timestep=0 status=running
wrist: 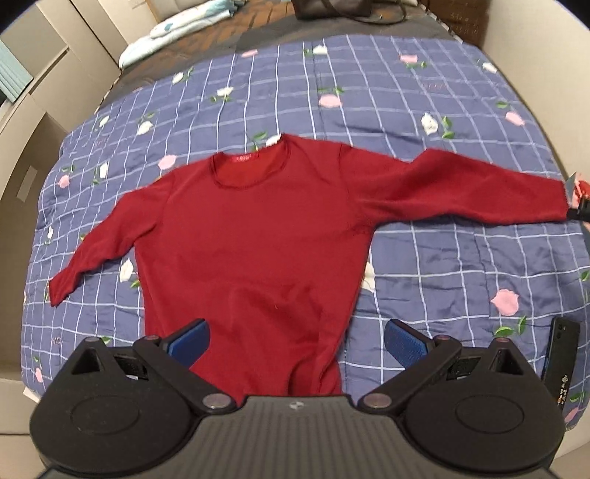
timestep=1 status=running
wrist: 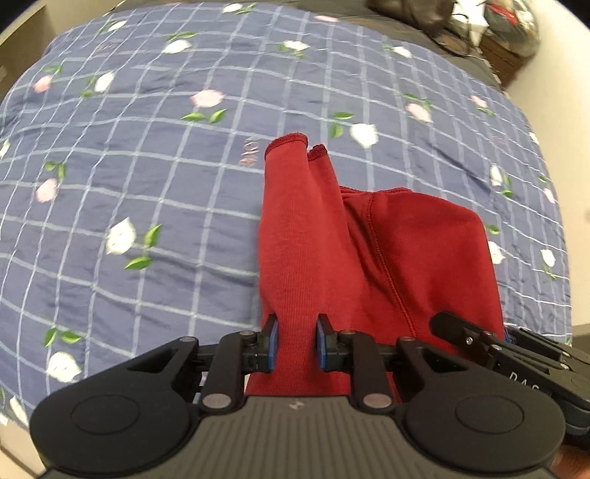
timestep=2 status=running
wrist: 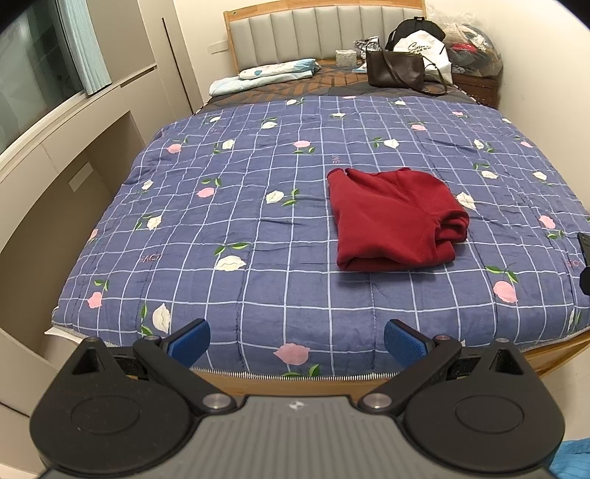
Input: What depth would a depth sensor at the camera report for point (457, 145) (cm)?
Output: 66.9
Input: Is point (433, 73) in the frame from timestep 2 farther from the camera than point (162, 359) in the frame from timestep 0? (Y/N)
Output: Y
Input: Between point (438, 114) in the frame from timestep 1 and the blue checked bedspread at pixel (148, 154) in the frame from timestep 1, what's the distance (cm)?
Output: 53.4
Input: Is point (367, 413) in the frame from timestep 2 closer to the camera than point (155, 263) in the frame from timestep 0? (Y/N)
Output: Y
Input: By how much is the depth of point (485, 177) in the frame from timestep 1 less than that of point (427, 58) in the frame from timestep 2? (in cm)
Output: 57.9
